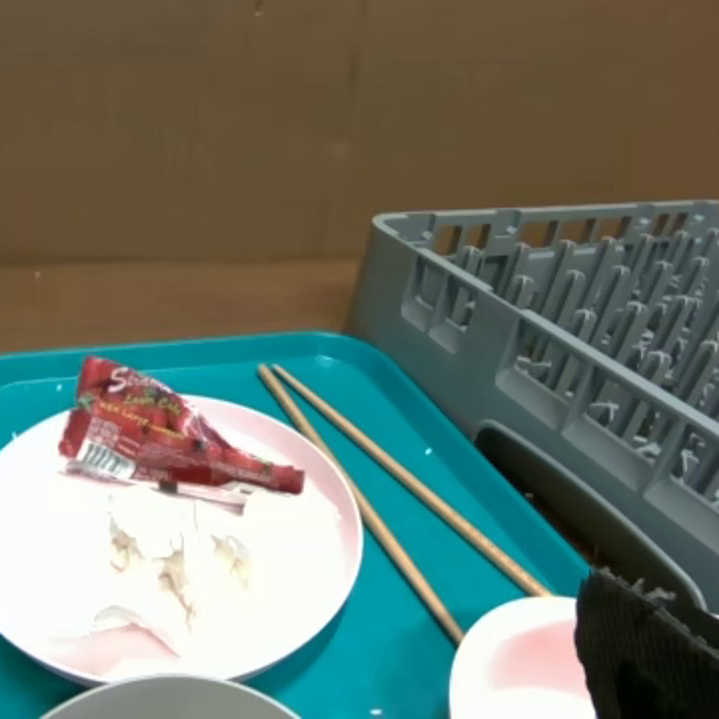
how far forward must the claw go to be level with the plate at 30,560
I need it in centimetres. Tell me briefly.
14.4 centimetres along the approach axis.
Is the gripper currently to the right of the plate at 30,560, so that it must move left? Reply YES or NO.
YES
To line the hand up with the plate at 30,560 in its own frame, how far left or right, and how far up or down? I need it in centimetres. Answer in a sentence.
The gripper should go 10.5 centimetres to the left and 12.9 centimetres down.
